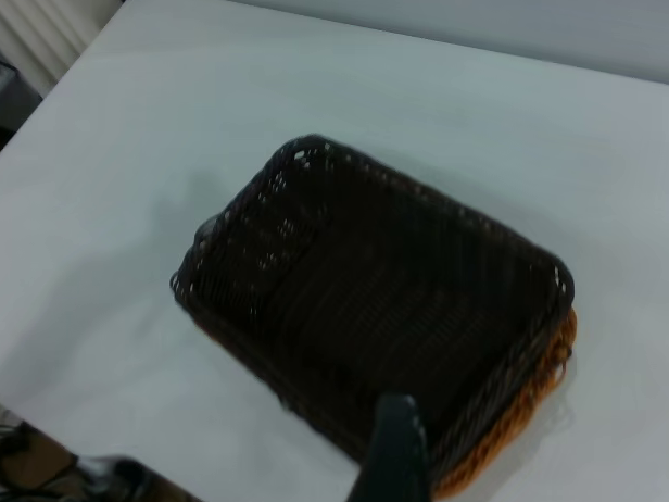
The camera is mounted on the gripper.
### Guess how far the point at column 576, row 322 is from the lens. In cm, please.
54.1 centimetres

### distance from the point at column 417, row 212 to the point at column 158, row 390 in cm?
31.9 centimetres

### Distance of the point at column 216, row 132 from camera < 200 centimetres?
yes

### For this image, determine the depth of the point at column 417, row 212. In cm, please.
58.7 centimetres

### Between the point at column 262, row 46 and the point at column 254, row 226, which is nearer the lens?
the point at column 254, row 226

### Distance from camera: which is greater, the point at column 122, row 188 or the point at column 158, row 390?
the point at column 122, row 188

